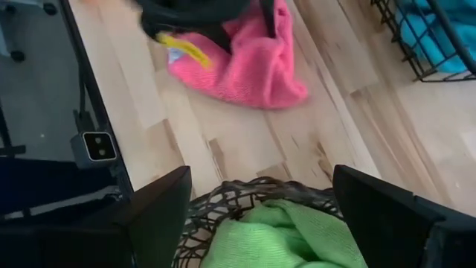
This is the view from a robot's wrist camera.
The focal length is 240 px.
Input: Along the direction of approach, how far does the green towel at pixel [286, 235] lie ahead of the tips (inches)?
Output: 3.4 inches.
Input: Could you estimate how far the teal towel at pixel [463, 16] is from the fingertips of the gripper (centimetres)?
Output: 23.2 centimetres.
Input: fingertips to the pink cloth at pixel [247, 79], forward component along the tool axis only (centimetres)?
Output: 20.4 centimetres.
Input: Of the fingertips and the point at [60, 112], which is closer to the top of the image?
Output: The point at [60, 112].
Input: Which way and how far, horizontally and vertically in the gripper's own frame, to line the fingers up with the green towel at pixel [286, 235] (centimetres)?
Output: Right 3.1 centimetres / down 11.5 centimetres.
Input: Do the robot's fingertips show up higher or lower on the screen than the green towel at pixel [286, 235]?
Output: Higher.
